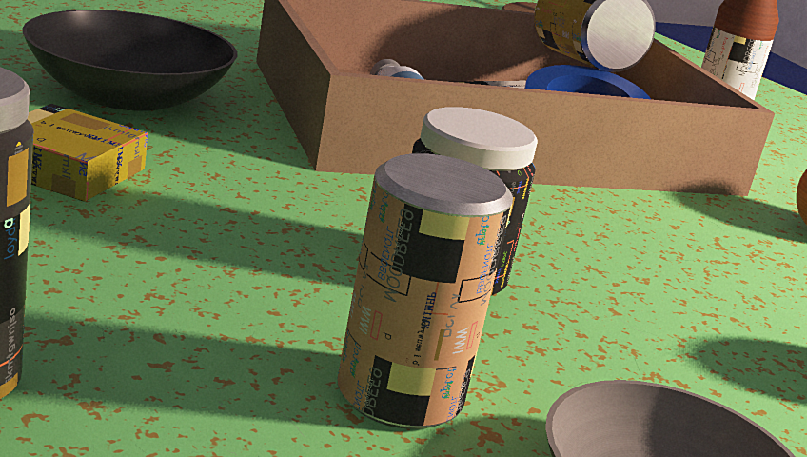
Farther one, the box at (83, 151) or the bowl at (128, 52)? bowl
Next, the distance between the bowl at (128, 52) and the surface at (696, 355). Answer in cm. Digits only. 54.6
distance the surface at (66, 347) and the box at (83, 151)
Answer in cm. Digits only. 19.3
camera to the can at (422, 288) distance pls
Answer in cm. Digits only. 51.5
